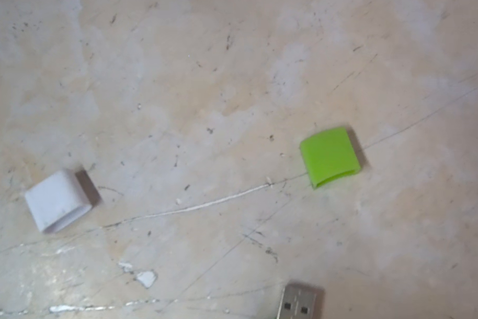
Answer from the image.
Mirror this picture across its horizontal midline: is the white cover at 59,200 now right or left of centre?
left
Is the matching green cover at 330,156 closer to the right or left edge of the photo?
right
